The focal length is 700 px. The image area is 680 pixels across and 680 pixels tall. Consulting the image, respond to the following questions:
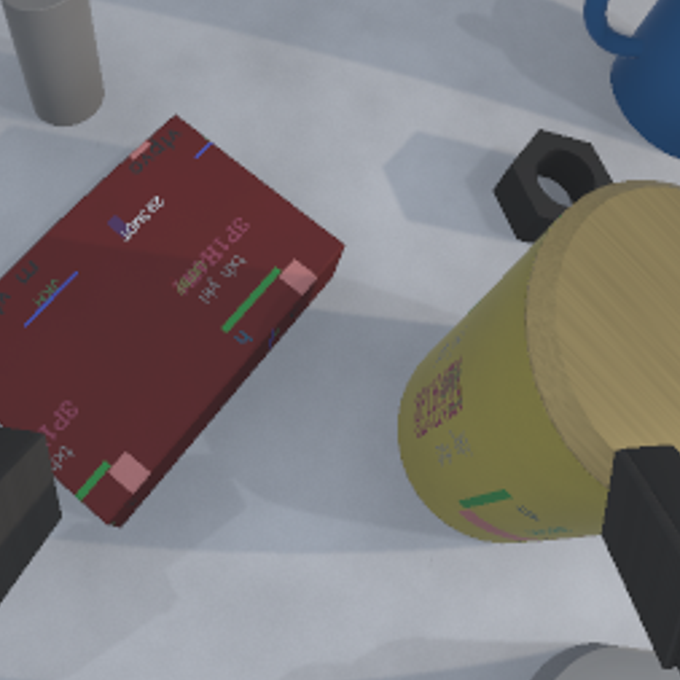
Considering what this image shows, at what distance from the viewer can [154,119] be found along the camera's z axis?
24.3 centimetres

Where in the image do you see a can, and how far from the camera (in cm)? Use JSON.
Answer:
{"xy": [611, 369], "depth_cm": 11.9}

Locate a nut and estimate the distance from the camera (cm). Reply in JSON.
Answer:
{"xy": [557, 167], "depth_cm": 25.5}

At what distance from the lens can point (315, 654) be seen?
0.198 meters

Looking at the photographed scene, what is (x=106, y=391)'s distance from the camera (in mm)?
185

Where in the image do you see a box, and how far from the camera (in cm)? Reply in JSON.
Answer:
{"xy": [141, 315], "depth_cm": 19.3}

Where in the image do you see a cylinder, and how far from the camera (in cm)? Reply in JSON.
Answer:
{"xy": [55, 33], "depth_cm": 18.9}

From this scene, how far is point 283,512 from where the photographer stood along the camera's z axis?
0.690 feet

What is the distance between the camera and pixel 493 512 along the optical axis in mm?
171

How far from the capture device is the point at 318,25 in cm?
26.8

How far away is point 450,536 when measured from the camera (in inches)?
8.49

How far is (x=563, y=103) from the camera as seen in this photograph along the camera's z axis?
27.7cm
